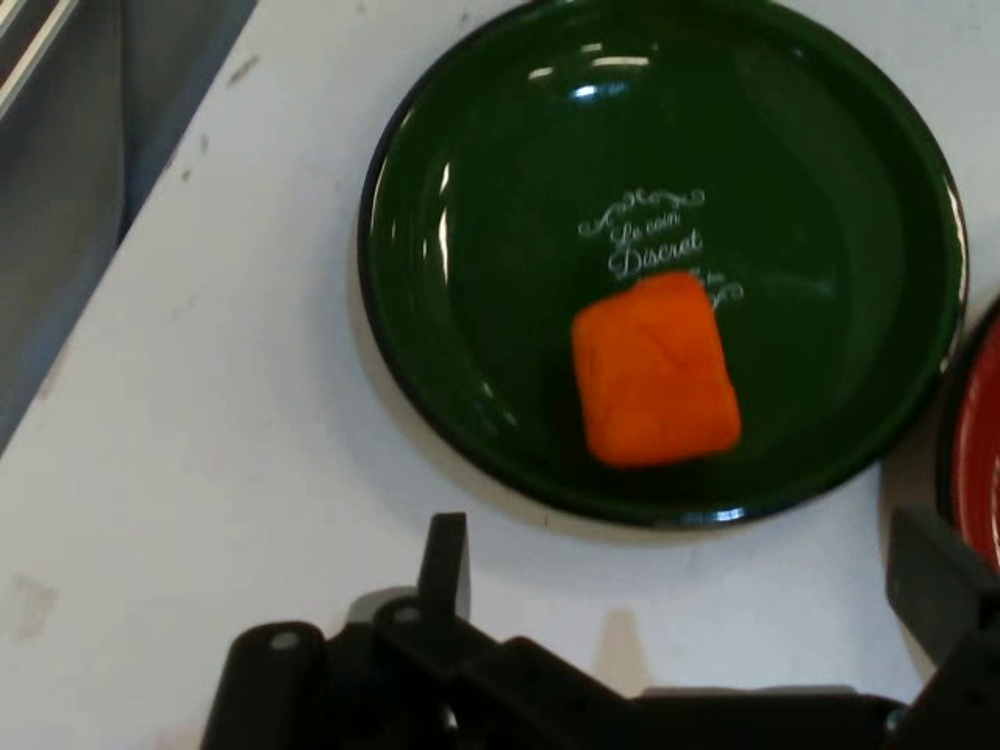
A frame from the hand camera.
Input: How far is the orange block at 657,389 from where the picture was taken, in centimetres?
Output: Around 31.0 centimetres
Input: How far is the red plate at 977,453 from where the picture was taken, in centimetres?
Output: Around 31.3 centimetres
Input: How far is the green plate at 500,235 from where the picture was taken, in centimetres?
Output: Around 38.7 centimetres
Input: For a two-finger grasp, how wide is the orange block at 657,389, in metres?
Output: Around 0.049 metres
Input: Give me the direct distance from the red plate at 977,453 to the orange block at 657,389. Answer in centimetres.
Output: Around 10.7 centimetres
